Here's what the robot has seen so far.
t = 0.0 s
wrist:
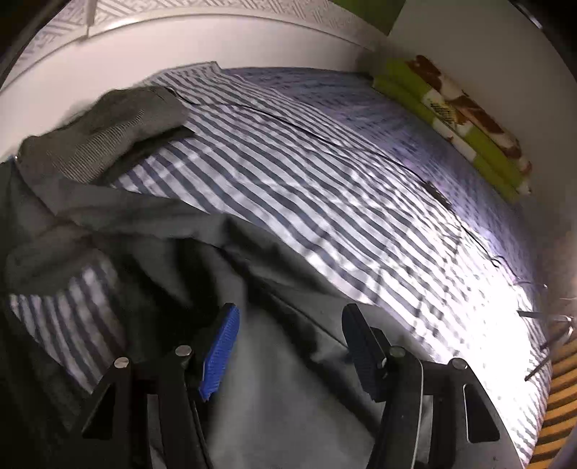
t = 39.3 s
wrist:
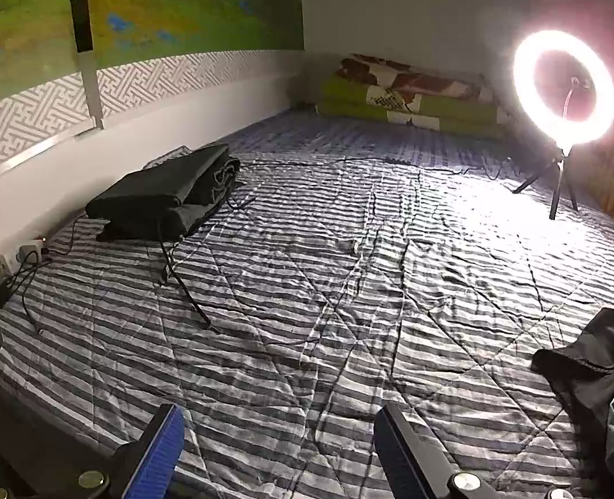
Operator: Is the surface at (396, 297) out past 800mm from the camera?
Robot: No
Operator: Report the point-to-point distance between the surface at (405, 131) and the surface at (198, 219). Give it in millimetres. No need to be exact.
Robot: 975
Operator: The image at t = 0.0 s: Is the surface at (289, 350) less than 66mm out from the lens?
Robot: No
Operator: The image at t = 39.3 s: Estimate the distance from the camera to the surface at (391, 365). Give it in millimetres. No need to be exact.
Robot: 334
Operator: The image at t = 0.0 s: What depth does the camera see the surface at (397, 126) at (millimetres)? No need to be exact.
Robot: 517
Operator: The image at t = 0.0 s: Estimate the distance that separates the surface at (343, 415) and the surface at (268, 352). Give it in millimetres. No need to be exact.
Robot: 70
